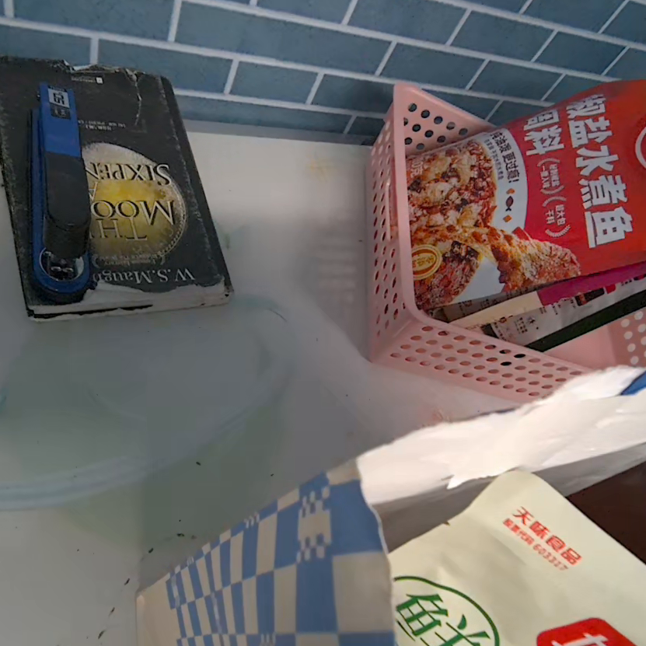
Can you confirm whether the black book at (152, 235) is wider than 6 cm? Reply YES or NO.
YES
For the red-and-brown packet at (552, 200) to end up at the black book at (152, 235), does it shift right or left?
left
